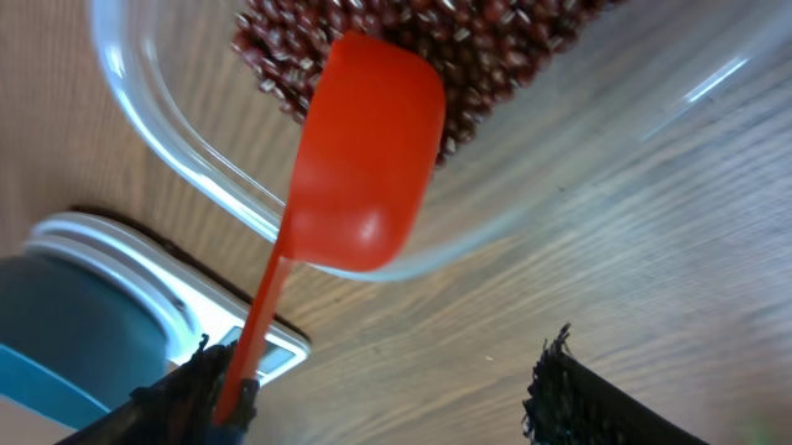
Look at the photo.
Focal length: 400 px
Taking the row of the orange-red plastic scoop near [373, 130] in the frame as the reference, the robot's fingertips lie below it.
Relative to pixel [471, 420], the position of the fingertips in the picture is higher.
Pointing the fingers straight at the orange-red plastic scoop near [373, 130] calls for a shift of 0cm to the left and 5cm up.
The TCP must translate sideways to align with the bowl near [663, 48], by 9cm to the right.
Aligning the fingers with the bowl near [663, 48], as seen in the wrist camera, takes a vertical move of 7cm up.
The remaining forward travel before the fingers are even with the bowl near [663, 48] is 7cm.
